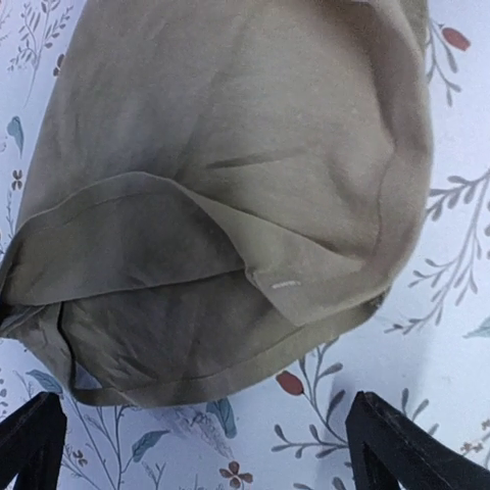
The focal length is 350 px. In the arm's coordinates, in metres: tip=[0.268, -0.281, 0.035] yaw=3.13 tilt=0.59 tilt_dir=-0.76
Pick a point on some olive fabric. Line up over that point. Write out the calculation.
Olive fabric: pixel (221, 216)
Where the gripper would land: (240, 379)
Error right in the image ~ -0.004 m
Error up in the image ~ 0.058 m
Image right, in the arm's axes = (cos(yaw), sin(yaw)) = (cos(3.13), sin(3.13)) = (-1.000, 0.012)
Image up, in the arm's axes = (-sin(yaw), cos(yaw)) = (-0.012, -1.000)
Move = error right * image right + error up * image up = -0.004 * (-1.000, 0.012) + 0.058 * (-0.012, -1.000) = (0.003, -0.058) m
Target = tip + move = (0.268, -0.281) + (0.003, -0.058) = (0.271, -0.339) m
Distance to move = sqrt(0.003**2 + (-0.058)**2) = 0.058 m
Lined up before moving (within 0.02 m)? 0.058 >= 0.02, so no
